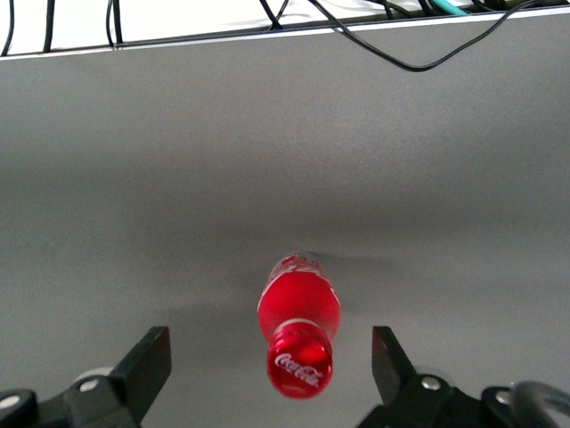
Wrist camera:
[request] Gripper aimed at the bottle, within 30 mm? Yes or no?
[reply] yes
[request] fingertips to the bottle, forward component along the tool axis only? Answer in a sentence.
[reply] The axial distance from the jaws to the bottle is 19 mm.
